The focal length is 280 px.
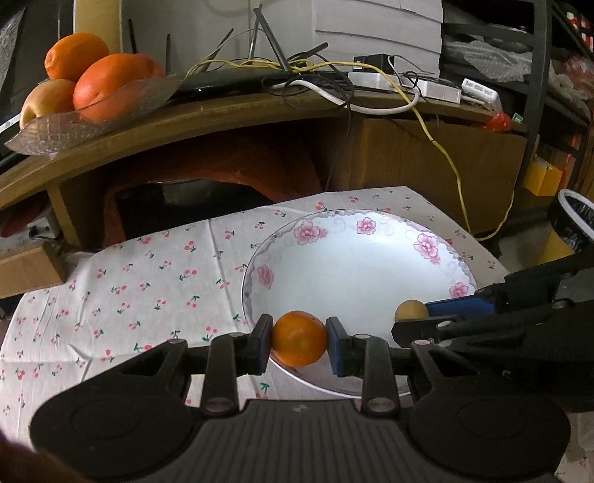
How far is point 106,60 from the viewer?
0.168 m

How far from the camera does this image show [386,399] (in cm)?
6.2

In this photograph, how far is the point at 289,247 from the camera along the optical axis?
0.246 m

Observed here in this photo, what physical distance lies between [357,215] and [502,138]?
410 millimetres

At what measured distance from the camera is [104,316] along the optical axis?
21.1 cm

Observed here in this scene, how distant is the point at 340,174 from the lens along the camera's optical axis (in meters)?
0.442

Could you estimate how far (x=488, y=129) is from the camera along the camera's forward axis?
381 millimetres

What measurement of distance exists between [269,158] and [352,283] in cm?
26.1

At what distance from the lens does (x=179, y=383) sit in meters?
0.074

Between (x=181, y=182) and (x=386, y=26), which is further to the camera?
(x=386, y=26)

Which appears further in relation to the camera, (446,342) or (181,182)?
(181,182)

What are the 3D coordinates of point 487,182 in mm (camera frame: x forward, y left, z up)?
(447, -377, 150)

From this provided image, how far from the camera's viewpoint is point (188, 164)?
34.2cm

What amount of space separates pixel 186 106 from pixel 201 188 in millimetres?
125

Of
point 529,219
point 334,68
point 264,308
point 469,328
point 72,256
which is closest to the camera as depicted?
point 469,328

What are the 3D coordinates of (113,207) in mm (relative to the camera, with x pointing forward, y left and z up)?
(303, 246, 66)

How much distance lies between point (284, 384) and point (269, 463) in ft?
0.463

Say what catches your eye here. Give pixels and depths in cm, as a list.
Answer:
- white flowered plate (427, 245): 23.6 cm
- tan fruit (408, 310): 17.6 cm
- wooden shelf (222, 112): 24.7 cm
- cherry-print cloth (129, 282): 24.6 cm
